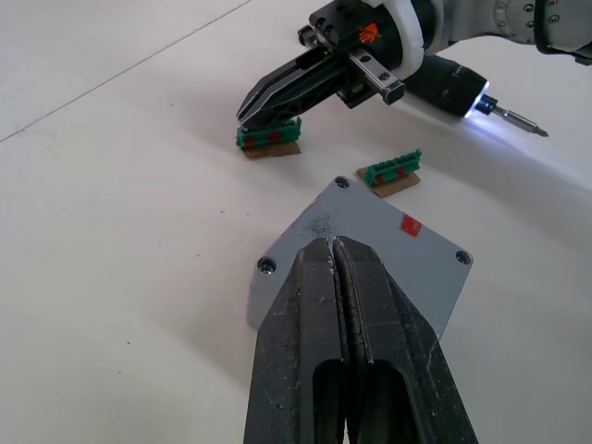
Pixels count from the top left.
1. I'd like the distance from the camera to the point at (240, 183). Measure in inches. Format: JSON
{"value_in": 9.5}
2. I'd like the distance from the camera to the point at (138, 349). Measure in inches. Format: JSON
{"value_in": 6.6}
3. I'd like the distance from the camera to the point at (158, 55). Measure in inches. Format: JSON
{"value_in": 12.3}
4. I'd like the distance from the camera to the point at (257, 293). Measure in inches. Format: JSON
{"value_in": 5.9}
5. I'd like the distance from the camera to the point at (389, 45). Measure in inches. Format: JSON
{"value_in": 8.7}
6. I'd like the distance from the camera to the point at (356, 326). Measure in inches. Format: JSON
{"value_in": 2.5}
